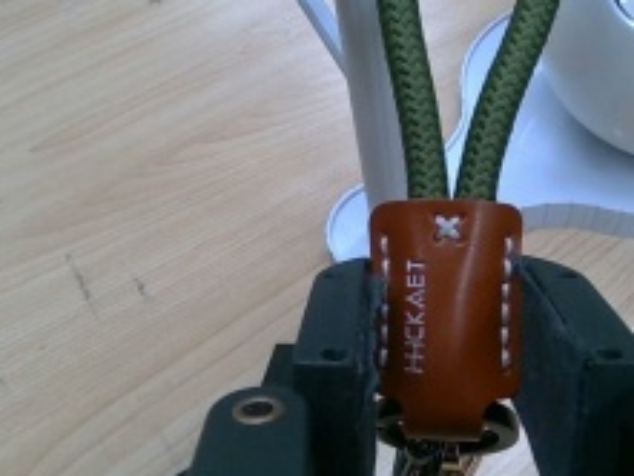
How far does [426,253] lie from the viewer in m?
0.091

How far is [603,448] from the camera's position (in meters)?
0.074

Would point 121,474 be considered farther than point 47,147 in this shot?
No

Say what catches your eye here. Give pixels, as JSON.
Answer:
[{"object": "rope", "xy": [414, 61]}]

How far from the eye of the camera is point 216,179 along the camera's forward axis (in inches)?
12.23

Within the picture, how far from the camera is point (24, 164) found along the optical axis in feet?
1.103

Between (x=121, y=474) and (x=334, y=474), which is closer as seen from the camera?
(x=334, y=474)

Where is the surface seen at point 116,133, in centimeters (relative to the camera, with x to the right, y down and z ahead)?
(-10.4, -5.4, 34.2)

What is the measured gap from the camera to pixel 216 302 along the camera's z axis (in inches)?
10.42

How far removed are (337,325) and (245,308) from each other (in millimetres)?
182

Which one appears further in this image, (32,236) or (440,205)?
(32,236)

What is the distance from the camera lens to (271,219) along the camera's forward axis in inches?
11.38

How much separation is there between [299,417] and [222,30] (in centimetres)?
35.4

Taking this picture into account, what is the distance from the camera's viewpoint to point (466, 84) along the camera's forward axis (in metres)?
0.317

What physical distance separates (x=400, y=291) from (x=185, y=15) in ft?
1.164

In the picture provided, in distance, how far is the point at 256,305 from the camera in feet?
0.857

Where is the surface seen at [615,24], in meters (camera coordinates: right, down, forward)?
(0.101, -0.073, 0.205)

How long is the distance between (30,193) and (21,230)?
24 millimetres
